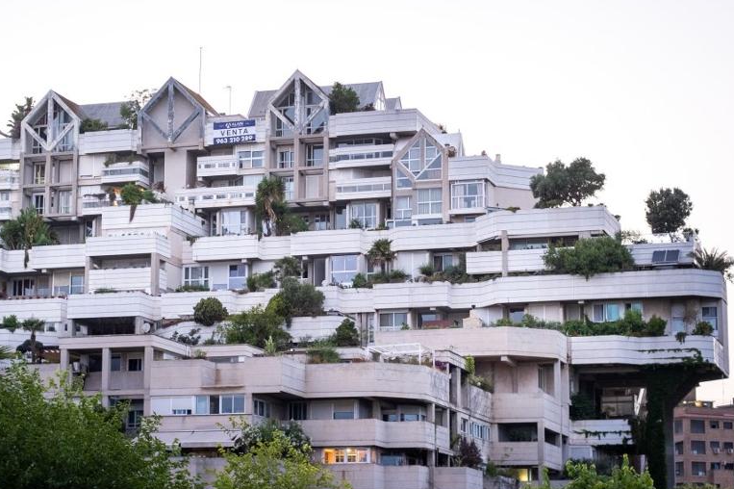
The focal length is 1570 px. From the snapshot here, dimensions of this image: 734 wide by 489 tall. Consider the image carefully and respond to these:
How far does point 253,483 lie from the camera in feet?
158

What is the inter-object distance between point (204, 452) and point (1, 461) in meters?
44.1

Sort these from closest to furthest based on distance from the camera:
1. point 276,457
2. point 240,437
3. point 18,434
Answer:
point 18,434
point 276,457
point 240,437

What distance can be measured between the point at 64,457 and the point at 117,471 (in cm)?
130

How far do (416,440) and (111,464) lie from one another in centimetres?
4335

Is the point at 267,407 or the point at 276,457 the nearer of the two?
the point at 276,457

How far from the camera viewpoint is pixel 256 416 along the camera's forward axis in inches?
3046

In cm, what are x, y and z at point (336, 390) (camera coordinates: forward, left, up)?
(7827, 154, -728)

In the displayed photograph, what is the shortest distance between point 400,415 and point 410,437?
1.67 m

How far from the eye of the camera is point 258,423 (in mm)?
76571

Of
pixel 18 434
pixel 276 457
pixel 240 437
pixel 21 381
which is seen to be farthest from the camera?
pixel 240 437

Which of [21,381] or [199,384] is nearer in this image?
[21,381]

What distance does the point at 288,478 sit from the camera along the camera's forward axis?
48.4 metres

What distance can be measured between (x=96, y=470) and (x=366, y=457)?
42.6 meters

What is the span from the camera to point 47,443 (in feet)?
115

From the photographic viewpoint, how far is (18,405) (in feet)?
124

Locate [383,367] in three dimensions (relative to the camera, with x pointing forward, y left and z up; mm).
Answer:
(77919, -809, -6093)

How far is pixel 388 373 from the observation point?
77.7m

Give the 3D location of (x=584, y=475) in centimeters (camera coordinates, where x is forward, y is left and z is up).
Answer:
(3667, -506, -536)

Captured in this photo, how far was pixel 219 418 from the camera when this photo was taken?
7819cm

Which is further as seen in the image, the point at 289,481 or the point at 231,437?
the point at 231,437

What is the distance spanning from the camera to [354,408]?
78.4 meters

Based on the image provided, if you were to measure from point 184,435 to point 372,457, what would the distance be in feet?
31.8
